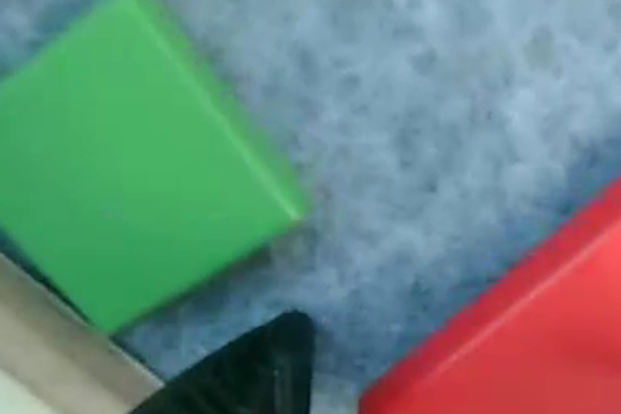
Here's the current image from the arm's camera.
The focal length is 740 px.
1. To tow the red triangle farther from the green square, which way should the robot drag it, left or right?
Right
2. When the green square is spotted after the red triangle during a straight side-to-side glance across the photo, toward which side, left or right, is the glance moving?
Left
